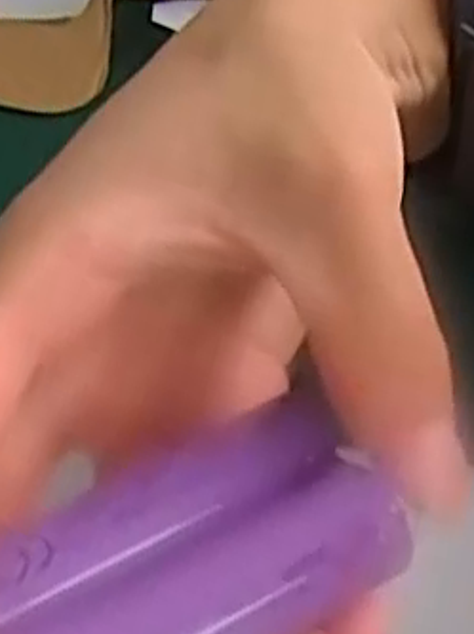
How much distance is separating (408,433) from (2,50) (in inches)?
8.47

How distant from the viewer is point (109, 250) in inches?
7.37

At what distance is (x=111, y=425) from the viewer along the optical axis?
0.690 feet

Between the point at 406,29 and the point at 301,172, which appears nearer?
the point at 301,172

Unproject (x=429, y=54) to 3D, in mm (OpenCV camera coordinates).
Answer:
(41, -56, 251)

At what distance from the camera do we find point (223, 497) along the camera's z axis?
0.623ft

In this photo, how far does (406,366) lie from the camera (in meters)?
0.188

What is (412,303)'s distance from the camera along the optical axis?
0.192 metres

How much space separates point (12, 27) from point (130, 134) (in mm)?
177

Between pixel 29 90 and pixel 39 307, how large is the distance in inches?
6.91

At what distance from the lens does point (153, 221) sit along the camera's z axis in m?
0.190

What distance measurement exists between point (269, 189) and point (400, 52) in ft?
0.239

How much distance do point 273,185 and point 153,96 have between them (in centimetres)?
2.9

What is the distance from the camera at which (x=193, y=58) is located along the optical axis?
0.208m

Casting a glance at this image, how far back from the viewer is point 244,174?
0.193 meters

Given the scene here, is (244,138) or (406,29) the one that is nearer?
(244,138)

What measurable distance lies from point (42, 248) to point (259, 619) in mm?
64

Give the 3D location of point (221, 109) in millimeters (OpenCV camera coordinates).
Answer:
(-3, -35, 198)

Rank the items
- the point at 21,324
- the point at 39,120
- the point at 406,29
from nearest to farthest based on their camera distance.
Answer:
the point at 21,324, the point at 406,29, the point at 39,120

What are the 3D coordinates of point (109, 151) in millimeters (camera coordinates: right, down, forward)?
(-21, -28, 197)

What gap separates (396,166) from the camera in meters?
0.210

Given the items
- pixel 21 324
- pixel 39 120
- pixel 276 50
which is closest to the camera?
pixel 21 324

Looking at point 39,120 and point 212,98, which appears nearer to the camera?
point 212,98
